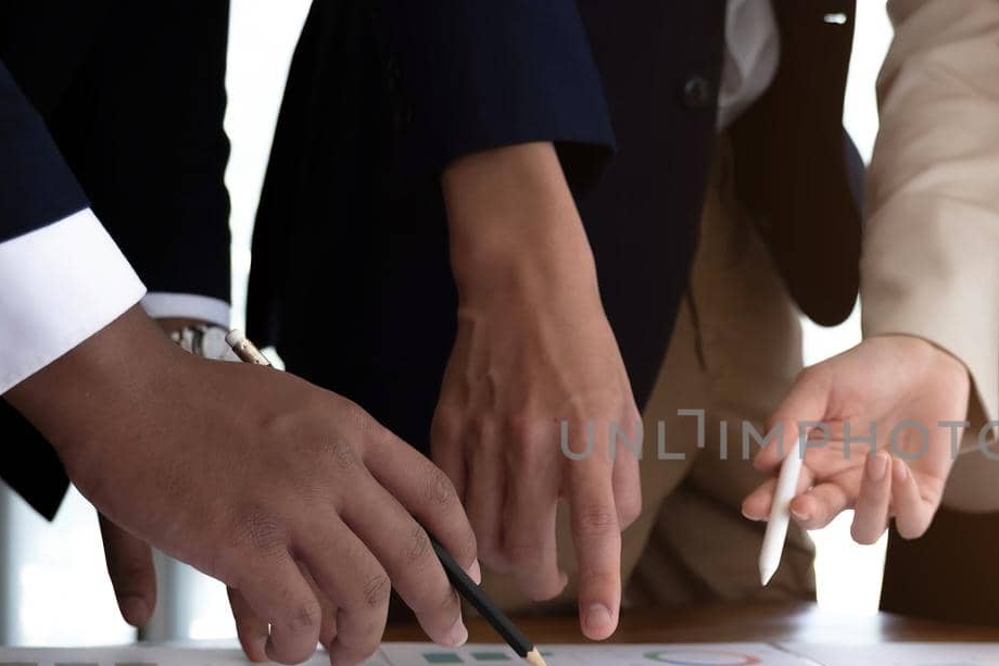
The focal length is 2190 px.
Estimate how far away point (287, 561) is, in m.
0.892
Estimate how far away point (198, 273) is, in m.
1.253
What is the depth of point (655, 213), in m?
1.381
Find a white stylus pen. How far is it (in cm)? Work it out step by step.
Location: (780, 517)
Edge pixels: (762, 585), (797, 445)
Span in pixels = √((797 − 762)² + (585 − 445)²) = 144 px
True span ≈ 7.0 cm
Distance = focal length × true span ÷ span in pixels = 2190 × 7.0 ÷ 144 = 106.5 cm
